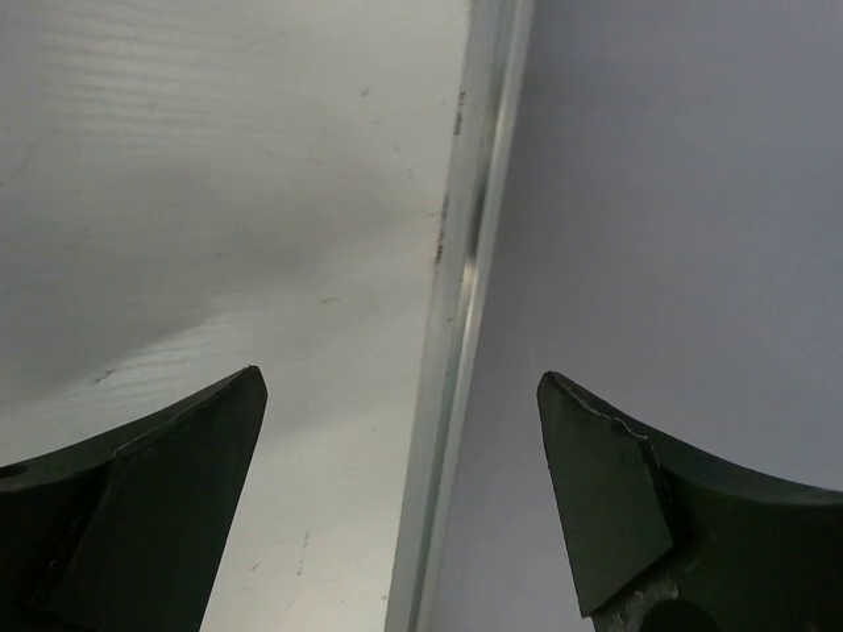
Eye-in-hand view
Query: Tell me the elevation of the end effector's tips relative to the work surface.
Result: 5.5 cm
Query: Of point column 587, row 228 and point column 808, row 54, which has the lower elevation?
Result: Point column 587, row 228
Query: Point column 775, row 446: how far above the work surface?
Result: 11.8 cm
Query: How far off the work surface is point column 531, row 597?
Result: 4.2 cm
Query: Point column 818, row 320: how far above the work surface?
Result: 11.3 cm
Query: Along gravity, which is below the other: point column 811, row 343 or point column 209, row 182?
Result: Point column 209, row 182
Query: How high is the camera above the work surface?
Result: 16.0 cm
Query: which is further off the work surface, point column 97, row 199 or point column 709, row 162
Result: Point column 709, row 162
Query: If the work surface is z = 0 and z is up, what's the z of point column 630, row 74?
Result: 1.7 cm
